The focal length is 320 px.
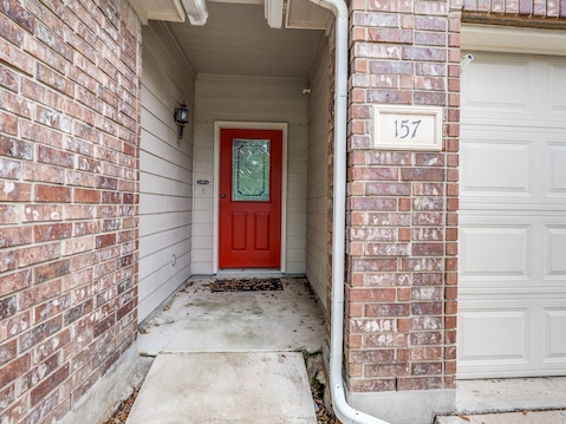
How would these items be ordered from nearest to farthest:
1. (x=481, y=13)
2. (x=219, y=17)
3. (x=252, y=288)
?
(x=481, y=13) < (x=219, y=17) < (x=252, y=288)

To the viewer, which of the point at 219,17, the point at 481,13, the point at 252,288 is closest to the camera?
the point at 481,13

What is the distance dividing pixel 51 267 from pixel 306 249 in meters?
2.76

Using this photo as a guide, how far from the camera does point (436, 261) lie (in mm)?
1524

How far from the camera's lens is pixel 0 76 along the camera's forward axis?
3.39 ft

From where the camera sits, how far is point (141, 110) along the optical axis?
7.20ft

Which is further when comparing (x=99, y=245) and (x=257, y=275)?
(x=257, y=275)

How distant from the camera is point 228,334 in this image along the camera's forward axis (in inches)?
86.0

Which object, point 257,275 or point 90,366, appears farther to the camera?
point 257,275

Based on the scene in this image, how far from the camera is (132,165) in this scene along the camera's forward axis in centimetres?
196

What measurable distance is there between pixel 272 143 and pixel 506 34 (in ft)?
8.58

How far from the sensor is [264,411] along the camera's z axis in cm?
161

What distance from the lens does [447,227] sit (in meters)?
1.53

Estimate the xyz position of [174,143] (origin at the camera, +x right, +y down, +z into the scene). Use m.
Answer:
(-1.02, -0.66, 3.08)

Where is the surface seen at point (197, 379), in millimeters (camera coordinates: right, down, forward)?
(-457, 913, 1784)

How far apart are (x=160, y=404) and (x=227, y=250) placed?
2.34m

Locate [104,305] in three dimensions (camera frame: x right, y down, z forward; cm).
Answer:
(-89, 47, 166)

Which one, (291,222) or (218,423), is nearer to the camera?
(218,423)

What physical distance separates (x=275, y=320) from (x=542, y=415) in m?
1.59

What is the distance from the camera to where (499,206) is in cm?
173

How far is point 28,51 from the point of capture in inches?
45.1

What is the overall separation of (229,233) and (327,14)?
8.64 feet

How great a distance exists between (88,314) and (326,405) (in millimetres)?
1269
